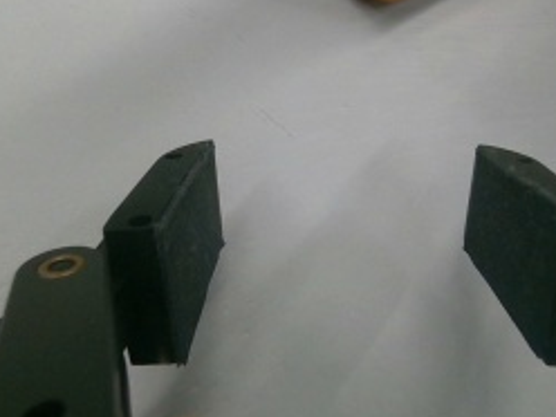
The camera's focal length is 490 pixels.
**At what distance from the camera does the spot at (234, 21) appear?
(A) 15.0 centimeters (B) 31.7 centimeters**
A

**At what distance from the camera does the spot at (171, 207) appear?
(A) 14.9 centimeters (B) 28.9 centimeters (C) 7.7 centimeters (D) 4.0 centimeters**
C

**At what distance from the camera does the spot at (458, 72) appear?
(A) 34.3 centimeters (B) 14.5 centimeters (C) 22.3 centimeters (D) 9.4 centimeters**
B

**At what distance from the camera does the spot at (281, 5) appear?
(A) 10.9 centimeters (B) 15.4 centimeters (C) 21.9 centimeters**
B

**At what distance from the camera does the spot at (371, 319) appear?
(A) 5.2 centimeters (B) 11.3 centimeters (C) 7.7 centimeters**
B

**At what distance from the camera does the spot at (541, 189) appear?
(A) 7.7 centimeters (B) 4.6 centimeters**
A

